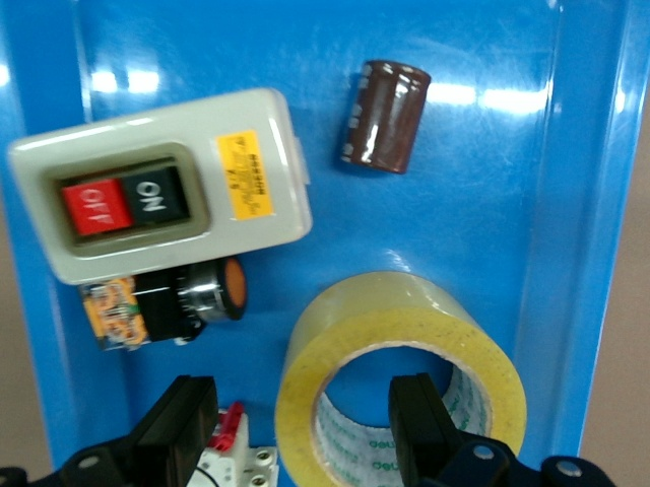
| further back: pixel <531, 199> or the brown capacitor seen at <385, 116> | pixel <531, 199> |
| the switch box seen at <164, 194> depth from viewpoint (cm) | 13.8 |
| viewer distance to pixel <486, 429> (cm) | 17.5 |
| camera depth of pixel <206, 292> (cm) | 17.1 |
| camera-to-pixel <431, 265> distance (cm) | 20.2 |
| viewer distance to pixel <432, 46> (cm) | 17.7 |
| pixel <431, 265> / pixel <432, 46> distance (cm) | 10.4 |
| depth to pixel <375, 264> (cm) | 20.2 |
